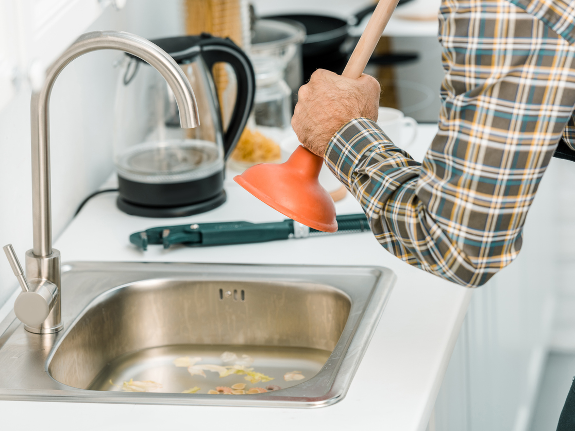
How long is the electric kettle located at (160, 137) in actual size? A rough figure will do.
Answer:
approx. 0.3 m
